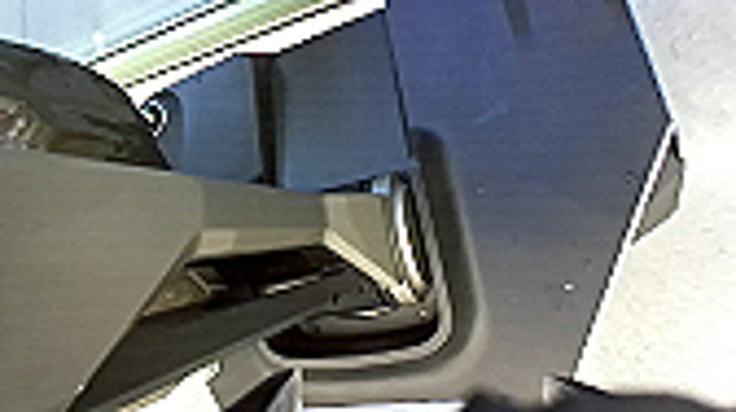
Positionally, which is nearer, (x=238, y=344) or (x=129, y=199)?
(x=129, y=199)

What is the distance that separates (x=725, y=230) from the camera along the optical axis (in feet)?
1.820

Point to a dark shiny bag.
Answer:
(67,103)

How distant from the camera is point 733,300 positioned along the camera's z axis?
0.549 meters

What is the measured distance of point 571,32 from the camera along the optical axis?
1.209ft

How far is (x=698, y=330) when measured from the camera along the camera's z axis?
0.560 m

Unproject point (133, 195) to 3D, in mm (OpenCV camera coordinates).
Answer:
(-82, -4, 139)

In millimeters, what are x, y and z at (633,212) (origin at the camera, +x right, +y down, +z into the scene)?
(223, 6, 332)

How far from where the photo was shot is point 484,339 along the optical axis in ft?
1.154

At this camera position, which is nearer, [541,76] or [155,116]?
[541,76]

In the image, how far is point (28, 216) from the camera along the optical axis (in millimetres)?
111

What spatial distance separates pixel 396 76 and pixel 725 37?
0.503 metres

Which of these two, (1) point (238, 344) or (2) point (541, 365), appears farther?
(2) point (541, 365)

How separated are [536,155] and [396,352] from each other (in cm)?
22.1

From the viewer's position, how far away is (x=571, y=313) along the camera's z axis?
0.335 metres

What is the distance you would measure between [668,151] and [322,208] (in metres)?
0.300

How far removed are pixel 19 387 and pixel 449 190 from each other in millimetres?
326

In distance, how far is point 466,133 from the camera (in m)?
0.383
